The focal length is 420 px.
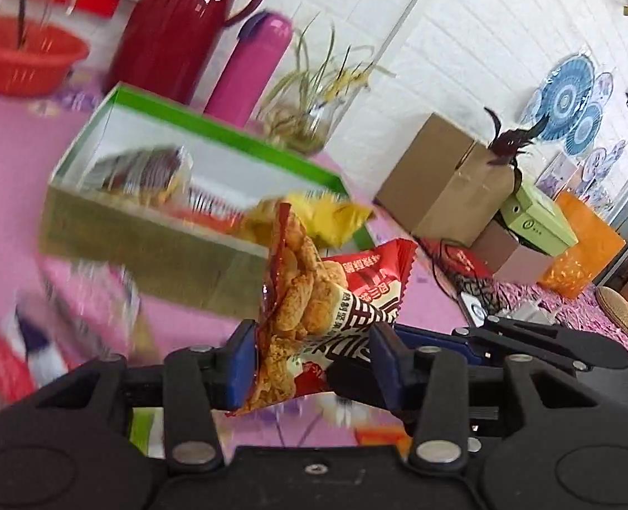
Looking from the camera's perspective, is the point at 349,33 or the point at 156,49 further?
the point at 349,33

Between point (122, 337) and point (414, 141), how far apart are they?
2.754 ft

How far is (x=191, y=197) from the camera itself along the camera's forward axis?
0.350m

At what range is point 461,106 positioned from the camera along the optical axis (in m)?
0.889

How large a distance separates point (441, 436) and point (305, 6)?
70.0 cm

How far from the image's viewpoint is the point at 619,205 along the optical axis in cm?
170.9

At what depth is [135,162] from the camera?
1.033 ft

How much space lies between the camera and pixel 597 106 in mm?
1111

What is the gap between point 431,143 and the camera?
2.839 ft

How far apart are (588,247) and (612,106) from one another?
0.562 meters

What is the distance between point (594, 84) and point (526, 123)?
35.1 cm

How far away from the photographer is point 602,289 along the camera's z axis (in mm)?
1634

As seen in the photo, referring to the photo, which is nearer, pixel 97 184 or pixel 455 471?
pixel 455 471

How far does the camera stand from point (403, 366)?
0.106m

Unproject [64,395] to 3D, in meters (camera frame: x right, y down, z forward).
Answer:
(-0.056, 0.032, 0.077)

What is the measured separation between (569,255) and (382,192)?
2.274 feet

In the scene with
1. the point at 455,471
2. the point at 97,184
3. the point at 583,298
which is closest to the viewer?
the point at 455,471

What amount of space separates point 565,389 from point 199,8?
0.544 m

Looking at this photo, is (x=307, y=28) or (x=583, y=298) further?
(x=583, y=298)

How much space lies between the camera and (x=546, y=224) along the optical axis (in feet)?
3.183

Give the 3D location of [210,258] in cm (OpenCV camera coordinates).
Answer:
(-6.8, 0.3, 26.7)

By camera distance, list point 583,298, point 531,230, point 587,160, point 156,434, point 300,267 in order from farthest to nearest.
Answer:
point 583,298 → point 587,160 → point 531,230 → point 156,434 → point 300,267

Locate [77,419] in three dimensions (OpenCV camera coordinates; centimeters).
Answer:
(-4.3, 3.1, 6.3)
